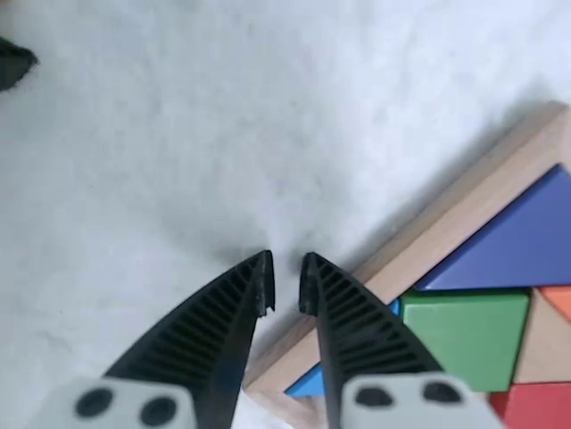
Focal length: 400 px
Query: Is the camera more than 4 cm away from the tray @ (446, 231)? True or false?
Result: True
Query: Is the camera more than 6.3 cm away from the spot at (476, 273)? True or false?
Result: True
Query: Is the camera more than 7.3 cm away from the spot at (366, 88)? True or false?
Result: True
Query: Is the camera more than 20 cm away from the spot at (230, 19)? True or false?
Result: False
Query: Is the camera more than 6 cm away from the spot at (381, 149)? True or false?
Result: True
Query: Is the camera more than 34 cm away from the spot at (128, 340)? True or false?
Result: False
